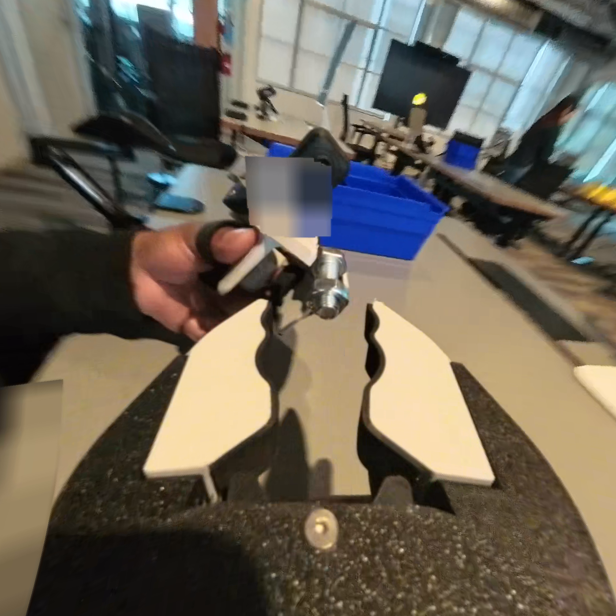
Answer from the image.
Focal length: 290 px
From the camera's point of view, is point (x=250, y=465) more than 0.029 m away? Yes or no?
Yes
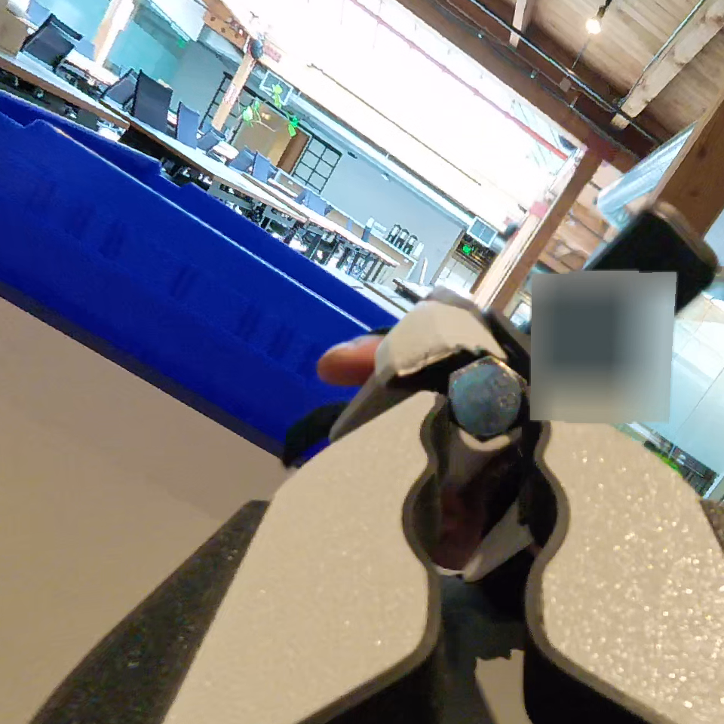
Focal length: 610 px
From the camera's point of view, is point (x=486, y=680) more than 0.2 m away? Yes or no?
Yes
